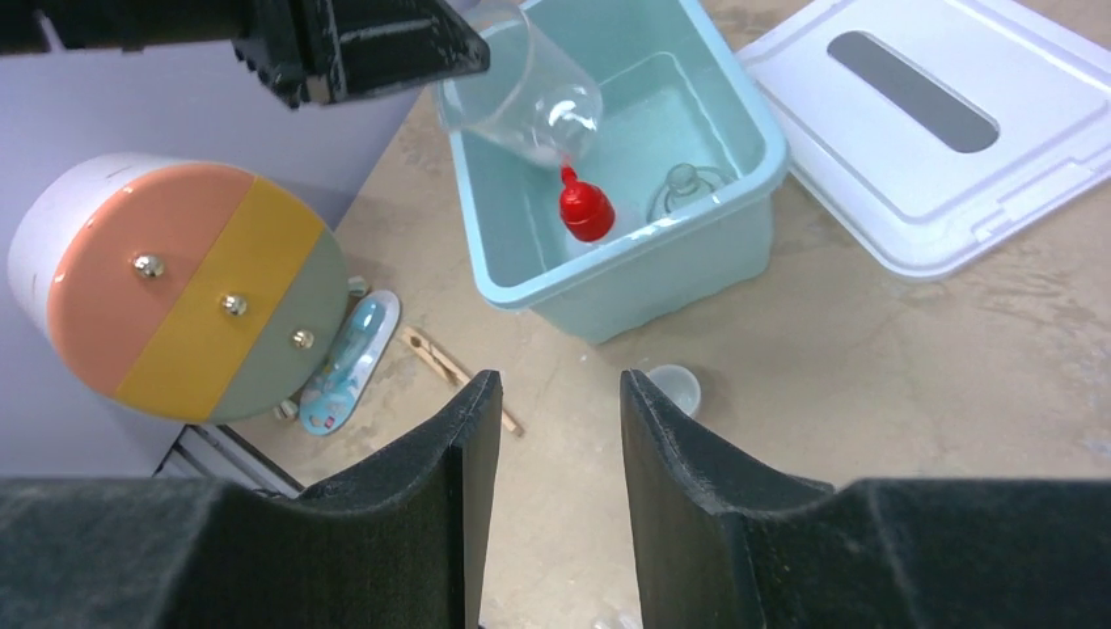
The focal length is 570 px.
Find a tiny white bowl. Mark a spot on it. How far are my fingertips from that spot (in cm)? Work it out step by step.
Where the fingertips would meet: pixel (560, 382), depth ≈ 15.0 cm
Tiny white bowl: pixel (672, 376), depth ≈ 42.1 cm
Ahead = object depth - fingertip depth = 42.1 - 15.0 = 27.1 cm
Right of the fingertips ≈ 8.0 cm
Down from the fingertips ≈ 2.4 cm
Total distance = √(ahead² + right² + down²) = √(27.1² + 8.0² + 2.4²) = 28.4 cm
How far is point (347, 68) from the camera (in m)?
0.221
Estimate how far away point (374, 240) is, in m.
0.679
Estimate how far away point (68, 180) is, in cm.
50.5
